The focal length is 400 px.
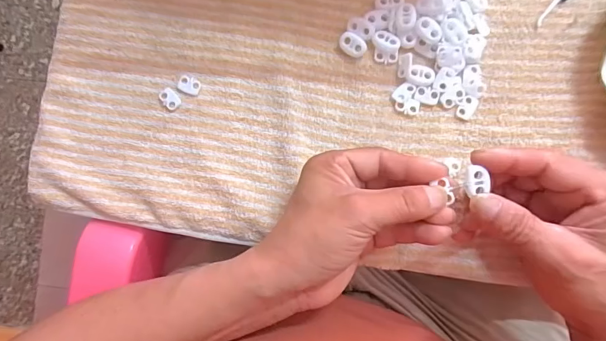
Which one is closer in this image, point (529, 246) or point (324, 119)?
point (529, 246)

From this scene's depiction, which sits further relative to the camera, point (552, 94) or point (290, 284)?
point (552, 94)

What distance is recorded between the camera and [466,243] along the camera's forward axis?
29.4 cm

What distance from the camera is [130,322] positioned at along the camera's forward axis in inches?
10.12

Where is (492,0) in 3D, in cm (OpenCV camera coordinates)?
(14.8, -13.3, 33.3)

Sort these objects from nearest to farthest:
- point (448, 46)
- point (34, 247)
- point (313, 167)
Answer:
1. point (313, 167)
2. point (448, 46)
3. point (34, 247)

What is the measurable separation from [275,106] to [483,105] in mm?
163

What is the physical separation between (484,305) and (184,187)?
296 mm

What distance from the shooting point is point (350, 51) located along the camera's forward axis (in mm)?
324

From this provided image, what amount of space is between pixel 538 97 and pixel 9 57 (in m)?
0.99

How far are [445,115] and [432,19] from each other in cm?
7.3

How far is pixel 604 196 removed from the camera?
24.5 cm

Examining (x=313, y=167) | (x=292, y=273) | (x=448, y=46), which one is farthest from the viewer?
(x=448, y=46)

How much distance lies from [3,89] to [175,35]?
0.76 metres

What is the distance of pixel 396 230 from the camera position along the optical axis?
0.28m

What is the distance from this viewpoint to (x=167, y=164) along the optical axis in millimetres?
318

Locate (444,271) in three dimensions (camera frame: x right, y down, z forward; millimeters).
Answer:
(108, 78, 316)

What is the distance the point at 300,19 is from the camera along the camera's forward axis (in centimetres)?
33.0

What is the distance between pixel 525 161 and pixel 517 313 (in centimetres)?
18.6

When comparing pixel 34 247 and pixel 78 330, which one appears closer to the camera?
pixel 78 330

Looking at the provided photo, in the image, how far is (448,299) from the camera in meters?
0.40

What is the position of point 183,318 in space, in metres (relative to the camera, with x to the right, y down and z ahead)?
(-0.077, 0.094, 0.250)

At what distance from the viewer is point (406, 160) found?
26.8 cm
